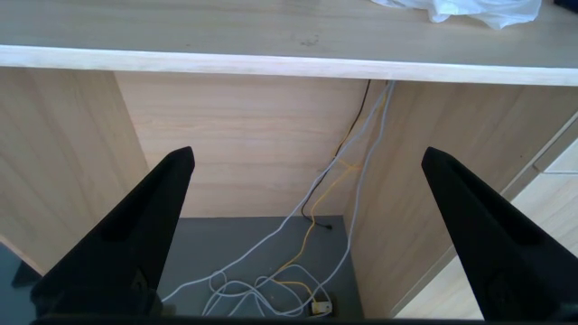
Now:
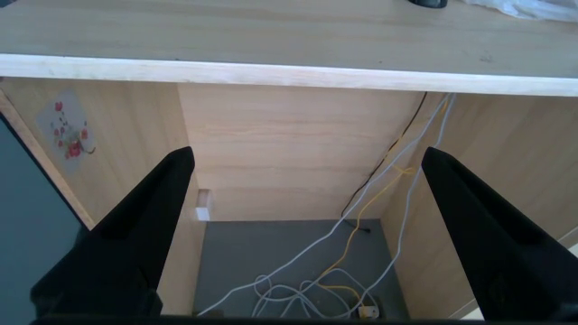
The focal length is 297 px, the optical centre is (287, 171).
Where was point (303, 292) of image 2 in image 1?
[258, 288]
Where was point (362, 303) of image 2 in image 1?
[314, 299]
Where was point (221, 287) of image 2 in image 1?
[176, 281]
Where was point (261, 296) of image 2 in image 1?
[214, 292]
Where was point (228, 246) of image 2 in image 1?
[186, 241]
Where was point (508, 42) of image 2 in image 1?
[342, 24]
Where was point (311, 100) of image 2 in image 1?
[252, 95]
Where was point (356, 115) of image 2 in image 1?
[300, 109]
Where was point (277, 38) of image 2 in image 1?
[97, 21]
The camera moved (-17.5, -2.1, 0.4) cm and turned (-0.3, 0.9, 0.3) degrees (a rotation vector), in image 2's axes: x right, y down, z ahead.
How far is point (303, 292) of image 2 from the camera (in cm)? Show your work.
Match in image 1: (258, 288)
Lens distortion: small
Without the rotation = (258, 288) rotated by (0.3, -0.9, -0.3) degrees = (254, 287)
Disparity in x = 254 − 303 = -49 px
Pixels from centre = 254 − 287 = -33 px
Depth = (focal length × move right − pixels from centre × move ahead) ÷ disparity = (297 × (-17.5) − (-33) × 0.4) ÷ (-49) = (-5197.5 − (-13.2)) ÷ (-49) = -5184.3 ÷ (-49) = 105.8 cm
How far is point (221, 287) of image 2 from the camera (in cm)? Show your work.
Match in image 1: (176, 281)
Lens distortion: small
Without the rotation = (176, 281) rotated by (0.3, -0.9, -0.3) degrees = (171, 280)
Disparity in x = 171 − 221 = -50 px
Pixels from centre = 171 − 287 = -116 px
Depth = (focal length × move right − pixels from centre × move ahead) ÷ disparity = (297 × (-17.5) − (-116) × 0.4) ÷ (-50) = (-5197.5 − (-46.4)) ÷ (-50) = -5151.1 ÷ (-50) = 103.0 cm
